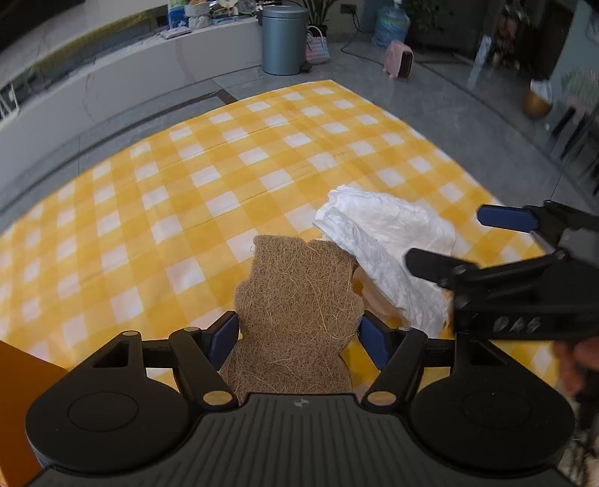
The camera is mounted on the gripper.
1. Estimate the real-world distance between the crumpled white cloth at pixel (389, 232) and the spot at (431, 37).
A: 612.8 centimetres
B: 279.9 centimetres
B: 279.9 centimetres
2. Estimate the real-world distance between the grey bin at pixel (284, 41) and the yellow checked cloth at pixel (224, 168).
A: 132.2 centimetres
B: 57.0 centimetres
C: 86.8 centimetres
A: 132.2 centimetres
3. Estimate the real-world distance between the spot at (212, 97) and the spot at (128, 261).
A: 575.5 centimetres
B: 266.8 centimetres
C: 123.7 centimetres
C: 123.7 centimetres
